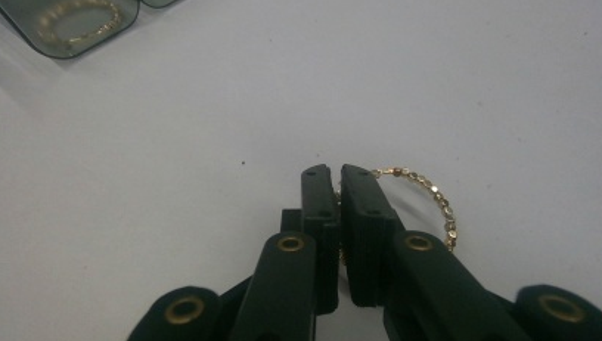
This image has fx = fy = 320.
### What is the distance between the camera and the point at (x=16, y=74)? Measure in inches.
6.6 inches

### How far off is the point at (x=163, y=254) from whoever took this picture? Measure in inches.
4.6 inches

### Tell me the distance from the viewpoint to the point at (x=590, y=80). Measure in inches.
6.3 inches

### From the camera, how far is the point at (x=12, y=21)? Measure in inches.
5.7 inches

### Verify: the point at (x=142, y=176) has smaller depth from the camera than the point at (x=449, y=71). Return a boolean.
true

### Could you estimate how far the point at (x=385, y=220) is from the camera? Measure in inches.
2.8 inches

### How far does the point at (x=16, y=74) sit from the point at (x=590, y=80)? Measure in inches.
11.7 inches

